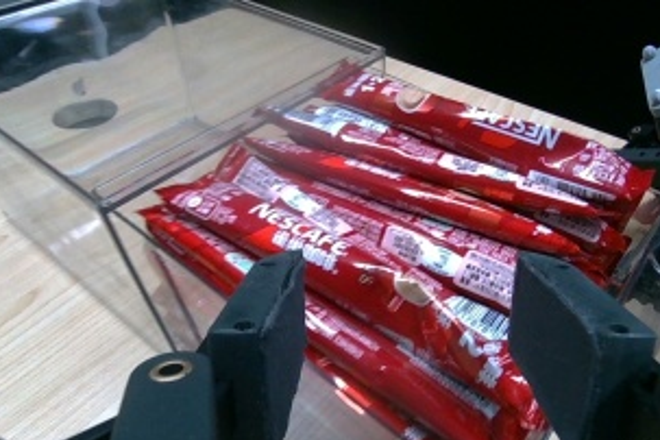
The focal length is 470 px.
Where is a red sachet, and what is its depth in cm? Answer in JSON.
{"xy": [565, 160], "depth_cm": 17.8}
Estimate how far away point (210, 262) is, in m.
0.158
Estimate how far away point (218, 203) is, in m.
0.165
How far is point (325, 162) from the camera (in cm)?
18.7
